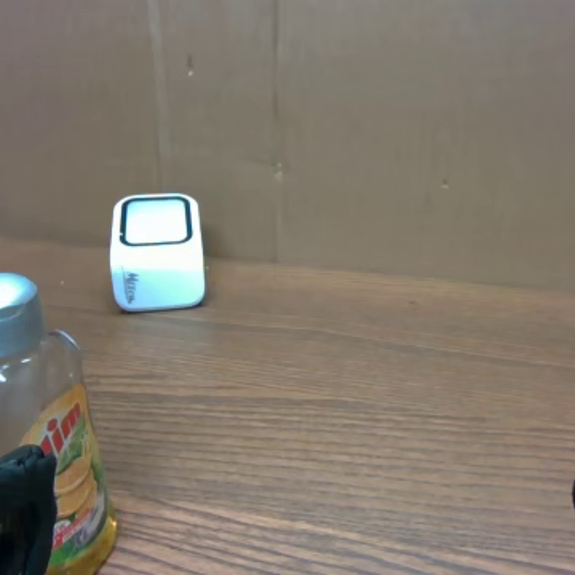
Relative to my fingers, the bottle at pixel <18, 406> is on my left.
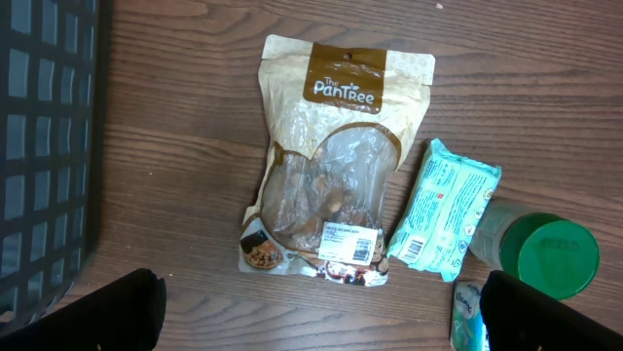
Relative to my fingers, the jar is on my right.
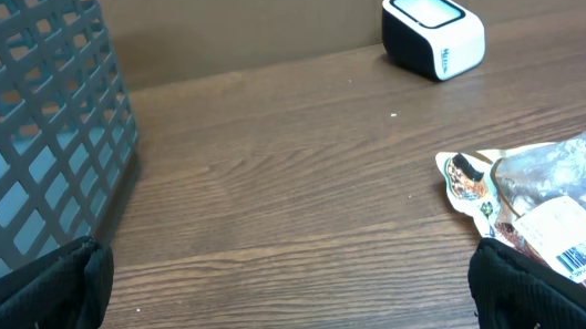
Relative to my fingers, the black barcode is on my right.
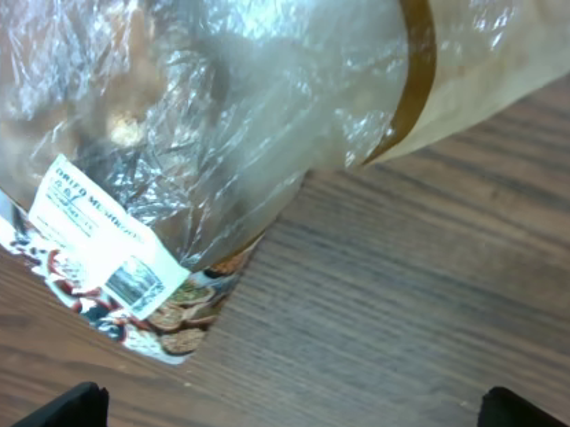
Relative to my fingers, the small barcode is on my left.
